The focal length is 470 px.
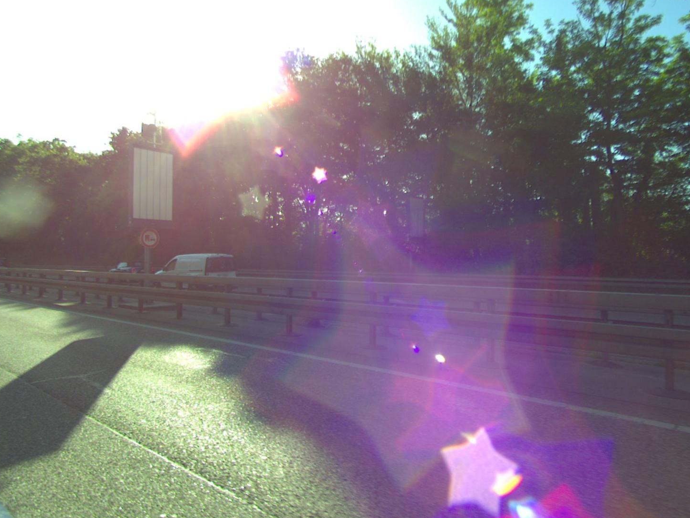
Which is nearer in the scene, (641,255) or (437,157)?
(641,255)

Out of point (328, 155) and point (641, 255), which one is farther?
point (328, 155)

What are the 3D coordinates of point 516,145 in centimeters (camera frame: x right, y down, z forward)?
(794, -511, 2186)

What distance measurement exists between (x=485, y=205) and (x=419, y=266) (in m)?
4.77

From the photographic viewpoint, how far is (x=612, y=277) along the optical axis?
21.3m

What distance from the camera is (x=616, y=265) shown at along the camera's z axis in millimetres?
20968

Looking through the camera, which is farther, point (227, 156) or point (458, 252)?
point (227, 156)

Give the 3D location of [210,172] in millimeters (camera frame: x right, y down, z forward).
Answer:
(-9078, -5657, 31920)

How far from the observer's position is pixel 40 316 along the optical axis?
12291mm

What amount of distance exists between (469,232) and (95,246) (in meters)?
43.7

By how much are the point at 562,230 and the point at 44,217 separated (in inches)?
2153

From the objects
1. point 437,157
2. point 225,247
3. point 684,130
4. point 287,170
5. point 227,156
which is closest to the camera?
point 684,130

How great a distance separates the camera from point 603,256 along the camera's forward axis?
69.5 ft

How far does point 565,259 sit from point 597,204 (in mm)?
6111

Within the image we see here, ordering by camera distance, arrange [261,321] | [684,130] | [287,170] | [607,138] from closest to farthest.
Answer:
[261,321]
[684,130]
[607,138]
[287,170]

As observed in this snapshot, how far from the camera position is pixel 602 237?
72.3ft

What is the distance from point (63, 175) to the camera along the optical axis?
5265 centimetres

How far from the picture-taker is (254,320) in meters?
12.0

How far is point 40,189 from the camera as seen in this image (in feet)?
174

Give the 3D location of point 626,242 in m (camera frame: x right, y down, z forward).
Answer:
(12.65, -0.75, 21.37)

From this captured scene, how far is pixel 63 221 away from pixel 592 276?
53635 mm

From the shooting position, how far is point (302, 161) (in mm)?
26195

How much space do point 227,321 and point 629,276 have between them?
59.6ft
